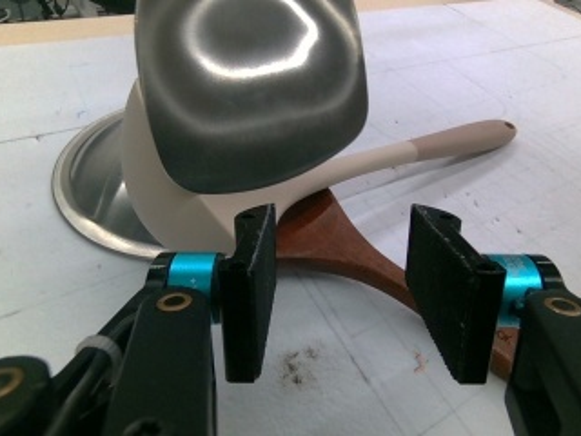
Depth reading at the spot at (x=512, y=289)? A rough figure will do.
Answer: 8 cm
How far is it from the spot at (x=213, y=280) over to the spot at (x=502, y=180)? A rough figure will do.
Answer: 26 cm
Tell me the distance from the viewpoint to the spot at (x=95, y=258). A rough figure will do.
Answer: 20 cm
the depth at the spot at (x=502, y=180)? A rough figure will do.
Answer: 27 cm
